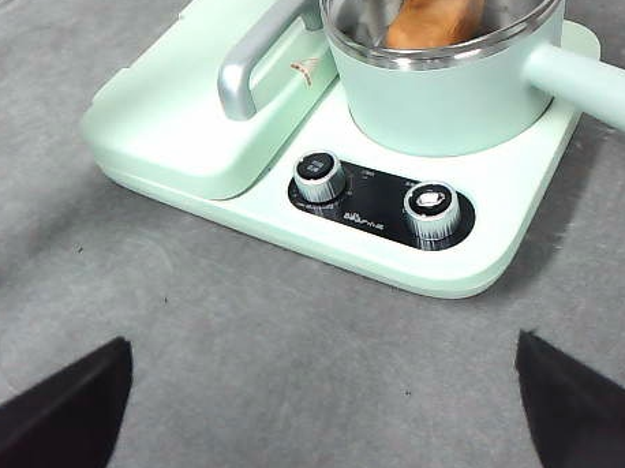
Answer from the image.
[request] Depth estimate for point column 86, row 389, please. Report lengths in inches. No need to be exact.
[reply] 4 in.
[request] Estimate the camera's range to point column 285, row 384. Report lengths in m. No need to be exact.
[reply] 0.41 m.
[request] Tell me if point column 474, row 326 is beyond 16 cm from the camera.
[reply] Yes.
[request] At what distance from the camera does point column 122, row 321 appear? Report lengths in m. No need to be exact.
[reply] 0.47 m.
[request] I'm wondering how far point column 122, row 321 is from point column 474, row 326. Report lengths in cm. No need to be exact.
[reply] 26 cm.
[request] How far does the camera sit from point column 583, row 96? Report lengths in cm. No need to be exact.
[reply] 35 cm.
